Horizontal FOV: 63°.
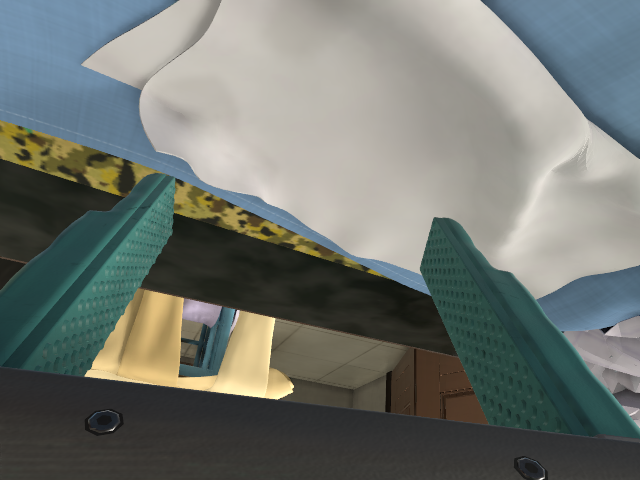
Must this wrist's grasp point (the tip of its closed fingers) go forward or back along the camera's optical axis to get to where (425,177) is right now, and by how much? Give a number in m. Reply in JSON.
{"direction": "forward", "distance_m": 0.063}

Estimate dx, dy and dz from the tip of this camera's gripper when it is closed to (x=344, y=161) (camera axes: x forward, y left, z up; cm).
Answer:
(5.8, -1.9, 3.4)

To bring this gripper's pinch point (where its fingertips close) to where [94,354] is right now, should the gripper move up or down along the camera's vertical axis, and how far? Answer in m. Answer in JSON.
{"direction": "down", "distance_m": 0.035}

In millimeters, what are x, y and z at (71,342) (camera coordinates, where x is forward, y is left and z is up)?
(113, 53, -22)

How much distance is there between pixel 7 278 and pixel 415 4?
83.00 inches

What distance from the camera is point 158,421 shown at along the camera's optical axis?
70 millimetres

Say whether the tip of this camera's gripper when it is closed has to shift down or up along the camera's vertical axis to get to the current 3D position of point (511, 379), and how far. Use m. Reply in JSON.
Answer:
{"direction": "down", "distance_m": 0.039}

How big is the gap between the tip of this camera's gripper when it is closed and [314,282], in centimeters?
19.9

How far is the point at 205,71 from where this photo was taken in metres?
0.222

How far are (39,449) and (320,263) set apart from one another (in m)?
0.313

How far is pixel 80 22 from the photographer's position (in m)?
0.208

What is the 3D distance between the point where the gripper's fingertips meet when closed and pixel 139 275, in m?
0.069

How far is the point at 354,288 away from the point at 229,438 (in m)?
0.339

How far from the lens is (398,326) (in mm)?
467

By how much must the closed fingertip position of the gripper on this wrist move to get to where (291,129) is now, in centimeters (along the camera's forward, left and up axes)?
(4.1, 0.7, 4.6)

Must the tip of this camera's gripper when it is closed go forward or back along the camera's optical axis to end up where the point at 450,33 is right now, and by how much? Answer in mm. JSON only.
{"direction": "back", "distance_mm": 26}

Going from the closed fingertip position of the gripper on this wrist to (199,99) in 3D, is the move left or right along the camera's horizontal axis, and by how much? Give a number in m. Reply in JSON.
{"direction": "left", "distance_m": 0.047}

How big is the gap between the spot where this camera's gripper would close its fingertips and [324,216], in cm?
10.5

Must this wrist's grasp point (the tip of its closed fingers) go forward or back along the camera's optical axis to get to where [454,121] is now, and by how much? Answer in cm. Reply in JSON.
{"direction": "forward", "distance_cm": 2.4}

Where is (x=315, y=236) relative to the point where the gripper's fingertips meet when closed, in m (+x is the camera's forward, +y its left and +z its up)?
(0.130, -0.004, -0.004)
